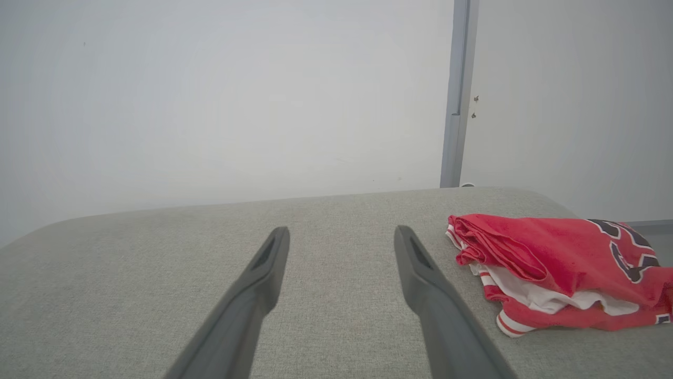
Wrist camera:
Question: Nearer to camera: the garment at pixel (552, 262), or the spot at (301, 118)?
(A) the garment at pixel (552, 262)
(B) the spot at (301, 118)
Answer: A

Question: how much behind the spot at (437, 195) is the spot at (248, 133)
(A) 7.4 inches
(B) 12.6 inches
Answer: A

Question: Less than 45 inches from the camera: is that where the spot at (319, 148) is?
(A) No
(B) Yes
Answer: B

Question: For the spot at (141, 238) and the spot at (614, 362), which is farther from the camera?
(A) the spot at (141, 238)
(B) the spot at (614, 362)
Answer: A

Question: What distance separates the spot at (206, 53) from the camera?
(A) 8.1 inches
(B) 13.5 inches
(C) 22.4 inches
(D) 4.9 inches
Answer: C

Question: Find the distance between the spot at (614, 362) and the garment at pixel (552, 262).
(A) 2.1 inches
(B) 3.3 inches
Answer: B

